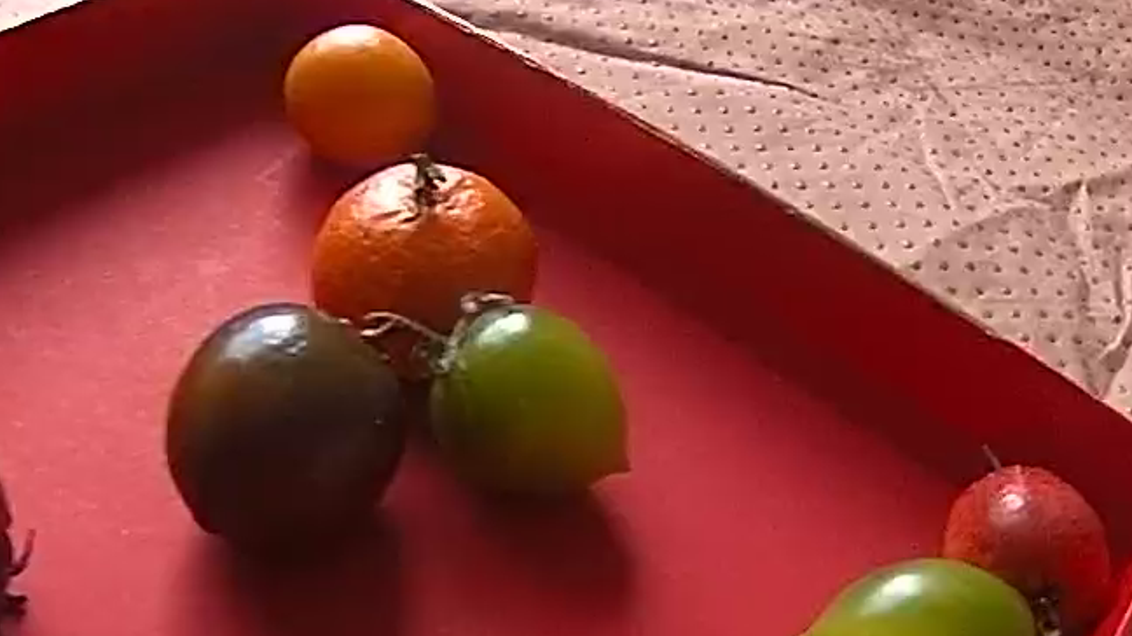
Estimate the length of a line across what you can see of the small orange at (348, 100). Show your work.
Actual size ≈ 3.2 cm
Edge pixels: (286, 121), (431, 73)
Apparent size = sqrt((431 - 286)^2 + (121 - 73)^2) = 153 px
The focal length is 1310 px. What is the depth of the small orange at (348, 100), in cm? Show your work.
Distance from the camera = focal length * actual size / apparent size = 1310 * 3.2 / 153 = 27.4 cm
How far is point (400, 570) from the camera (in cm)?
20.7
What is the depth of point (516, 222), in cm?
23.0
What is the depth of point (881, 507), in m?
0.24
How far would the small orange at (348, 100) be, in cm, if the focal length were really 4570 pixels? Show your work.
Distance from the camera = focal length * actual size / apparent size = 4570 * 3.2 / 153 = 95.6 cm
